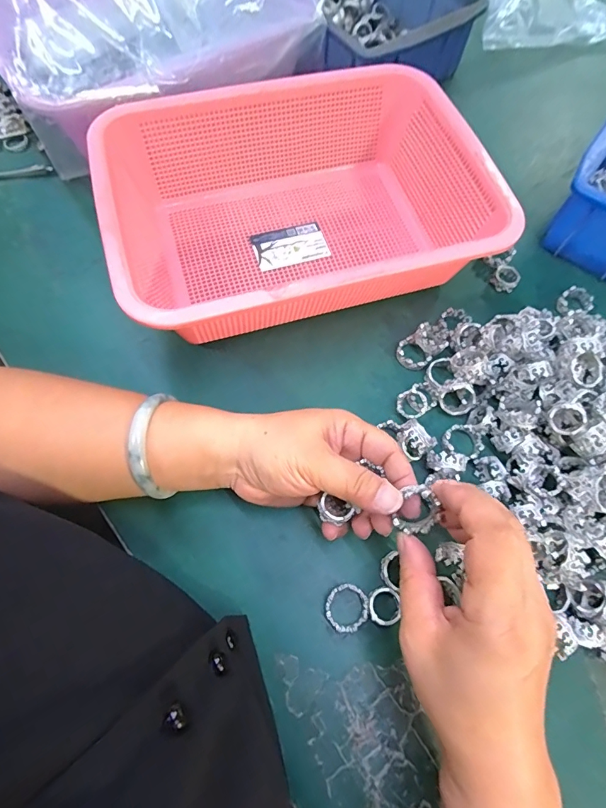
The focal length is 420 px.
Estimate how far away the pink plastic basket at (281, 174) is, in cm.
35.3
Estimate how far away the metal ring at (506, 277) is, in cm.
38.2
